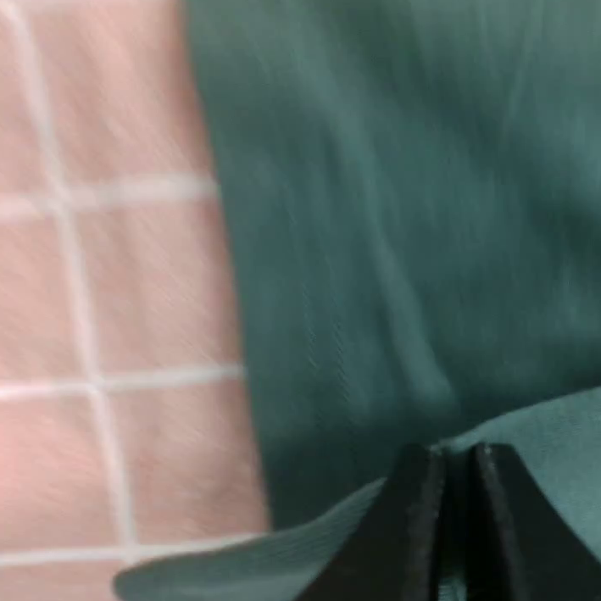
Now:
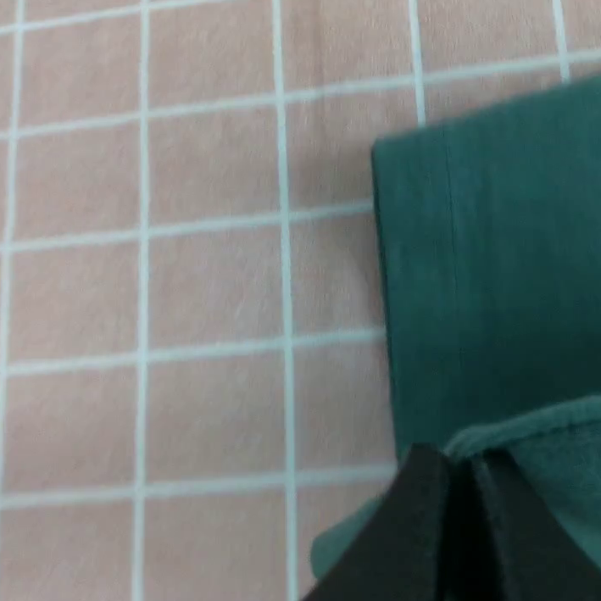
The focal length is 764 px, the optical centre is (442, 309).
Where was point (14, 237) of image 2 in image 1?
out of view
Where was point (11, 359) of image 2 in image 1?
out of view
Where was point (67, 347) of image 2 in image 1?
out of view
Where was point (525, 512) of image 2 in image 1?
on the gripper
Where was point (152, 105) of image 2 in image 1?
out of view
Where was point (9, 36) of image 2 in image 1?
out of view
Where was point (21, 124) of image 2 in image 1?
out of view
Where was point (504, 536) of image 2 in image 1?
on the gripper
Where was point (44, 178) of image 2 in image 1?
out of view
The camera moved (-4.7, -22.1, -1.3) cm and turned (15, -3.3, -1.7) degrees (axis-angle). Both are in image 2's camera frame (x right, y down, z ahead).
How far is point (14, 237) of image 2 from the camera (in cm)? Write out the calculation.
Match in image 1: out of view, so can't triangulate
Depth ≈ 25.1 cm
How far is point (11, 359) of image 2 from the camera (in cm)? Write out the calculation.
Match in image 1: out of view, so can't triangulate
Depth ≈ 24.2 cm
